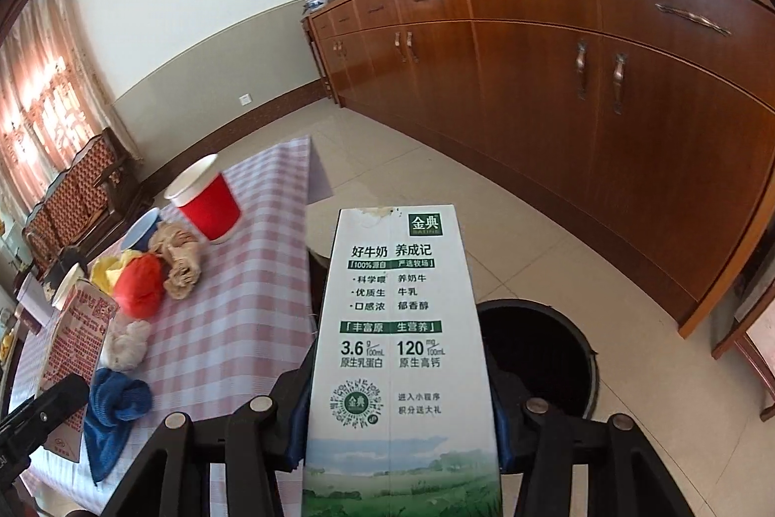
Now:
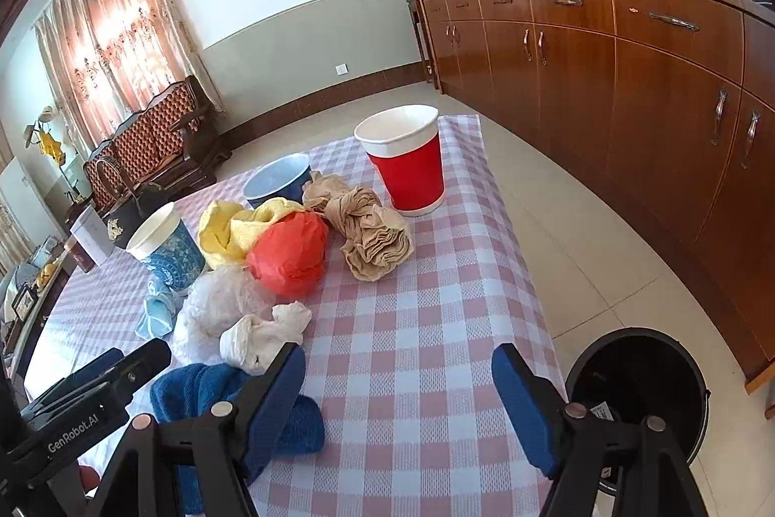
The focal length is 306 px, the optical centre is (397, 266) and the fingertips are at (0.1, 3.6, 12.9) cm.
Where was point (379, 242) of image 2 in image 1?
[179, 269]
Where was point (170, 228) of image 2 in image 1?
[75, 284]
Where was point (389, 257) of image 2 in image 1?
[185, 279]
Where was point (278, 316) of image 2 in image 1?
[128, 331]
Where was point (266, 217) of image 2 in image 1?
[121, 265]
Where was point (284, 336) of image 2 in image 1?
[131, 343]
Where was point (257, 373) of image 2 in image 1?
[117, 369]
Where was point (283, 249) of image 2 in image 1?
[126, 286]
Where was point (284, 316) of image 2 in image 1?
[130, 331]
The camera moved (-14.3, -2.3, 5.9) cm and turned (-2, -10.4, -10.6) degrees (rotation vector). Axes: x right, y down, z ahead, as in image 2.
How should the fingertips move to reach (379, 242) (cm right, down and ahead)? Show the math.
In image 1: (179, 269)
Lens distortion: too large to triangulate
Estimated depth ≈ 20.8 cm
Right of the camera = (x − centre x) × depth ÷ focal length = (379 − 397) × 20.8 ÷ 306 = -1.2 cm
Down from the camera = (y − centre y) × depth ÷ focal length = (242 − 266) × 20.8 ÷ 306 = -1.6 cm
From the fingertips = (right, down, depth) − fingertips = (-1.2, -1.6, 20.8) − (0.1, 3.6, 12.9) = (-1.3, -5.2, 7.9) cm
Would closing now pinch that exact spot? no
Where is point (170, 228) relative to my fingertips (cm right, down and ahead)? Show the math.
In image 1: (75, 284)
Lens distortion: too large to triangulate
Estimated depth ≈ 23.9 cm
Right of the camera ≈ -22.4 cm
Down from the camera ≈ -3.7 cm
From the fingertips = (right, down, depth) − fingertips = (-22.4, -3.7, 23.9) − (0.1, 3.6, 12.9) = (-22.5, -7.3, 11.0) cm
Would closing now pinch that exact spot? no
